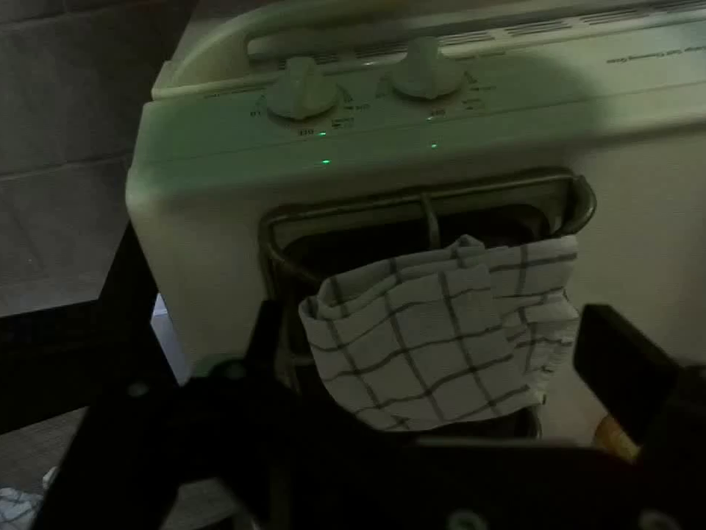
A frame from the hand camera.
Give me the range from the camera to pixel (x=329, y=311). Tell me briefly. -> Pixel (x=329, y=311) sits 31.0 cm from the camera.
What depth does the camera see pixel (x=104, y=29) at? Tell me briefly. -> In camera coordinates, pixel (x=104, y=29) has a depth of 79.0 cm.
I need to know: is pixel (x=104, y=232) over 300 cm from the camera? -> no
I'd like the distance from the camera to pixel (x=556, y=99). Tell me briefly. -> The distance from the camera to pixel (x=556, y=99) is 35.4 cm.
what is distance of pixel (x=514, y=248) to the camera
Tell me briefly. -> Pixel (x=514, y=248) sits 31.7 cm from the camera.
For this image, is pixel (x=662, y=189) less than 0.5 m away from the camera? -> yes
